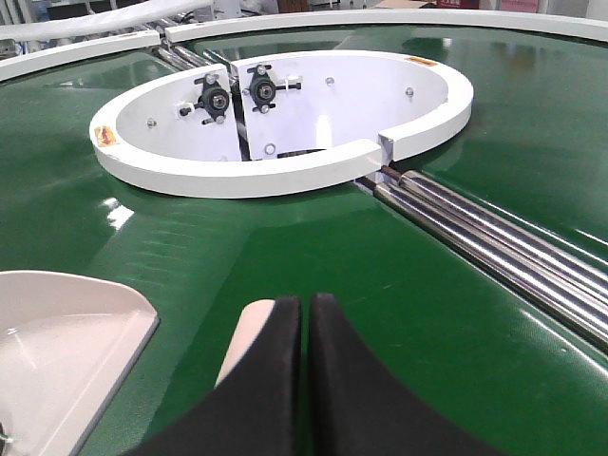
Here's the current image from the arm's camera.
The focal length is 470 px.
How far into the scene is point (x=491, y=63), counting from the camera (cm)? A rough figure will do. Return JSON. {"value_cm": 105}
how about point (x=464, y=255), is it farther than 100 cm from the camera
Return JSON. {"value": false}
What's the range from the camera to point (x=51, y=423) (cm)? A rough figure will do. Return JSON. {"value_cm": 34}
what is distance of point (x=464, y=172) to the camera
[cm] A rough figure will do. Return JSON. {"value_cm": 62}
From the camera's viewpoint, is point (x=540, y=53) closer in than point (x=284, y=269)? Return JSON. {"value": false}
